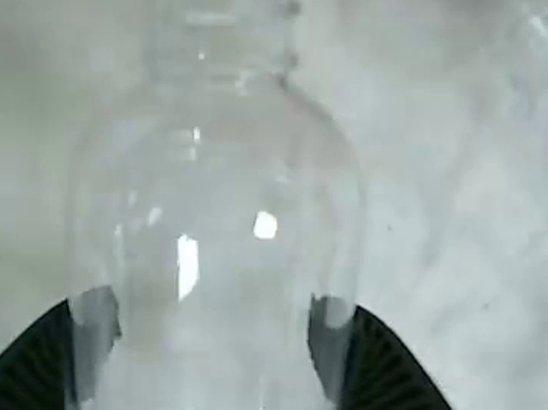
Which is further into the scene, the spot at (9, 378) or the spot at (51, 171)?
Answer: The spot at (51, 171)
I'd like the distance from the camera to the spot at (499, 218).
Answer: 17 cm
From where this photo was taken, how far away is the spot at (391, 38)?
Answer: 16 cm
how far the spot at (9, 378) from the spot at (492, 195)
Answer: 12 cm
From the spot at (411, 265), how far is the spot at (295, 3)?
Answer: 7 cm
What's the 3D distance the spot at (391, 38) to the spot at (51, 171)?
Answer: 8 cm
